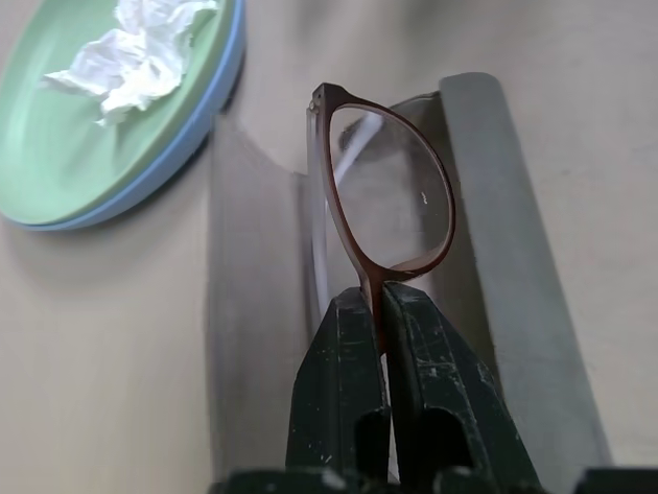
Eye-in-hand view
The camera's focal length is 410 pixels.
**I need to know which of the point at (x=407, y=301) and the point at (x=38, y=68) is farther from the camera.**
point at (x=38, y=68)

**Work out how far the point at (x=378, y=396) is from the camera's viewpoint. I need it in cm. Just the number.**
6.2

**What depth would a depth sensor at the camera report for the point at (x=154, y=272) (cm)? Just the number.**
19.4

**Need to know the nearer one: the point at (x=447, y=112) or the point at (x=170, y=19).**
point at (x=447, y=112)

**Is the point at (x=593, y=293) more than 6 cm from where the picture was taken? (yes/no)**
yes

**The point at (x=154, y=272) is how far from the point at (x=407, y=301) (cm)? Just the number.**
14.8

